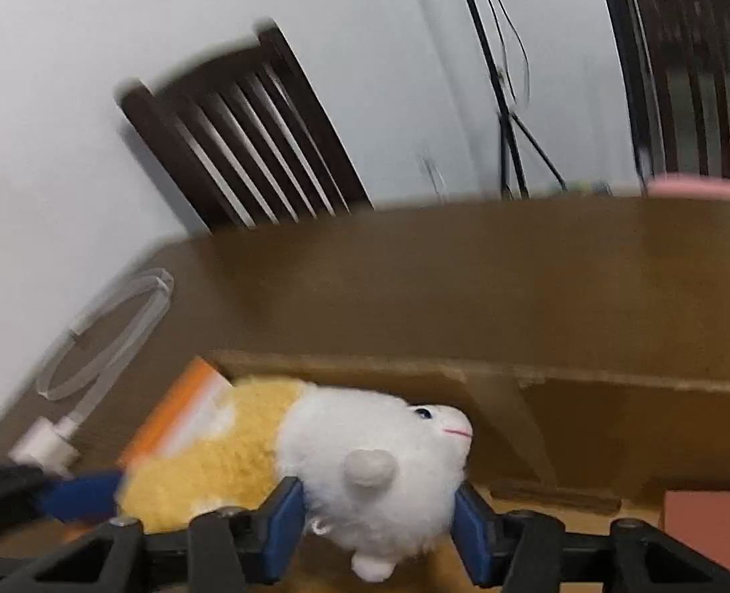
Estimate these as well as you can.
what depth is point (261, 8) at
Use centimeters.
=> Estimated at 89.9 centimeters.
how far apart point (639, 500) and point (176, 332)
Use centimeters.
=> Just about 40.5 centimeters.
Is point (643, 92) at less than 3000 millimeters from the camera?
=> yes
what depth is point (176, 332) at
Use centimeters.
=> It's 44.5 centimeters away.
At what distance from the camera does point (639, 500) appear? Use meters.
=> Approximately 0.164 meters.
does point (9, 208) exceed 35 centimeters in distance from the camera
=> yes
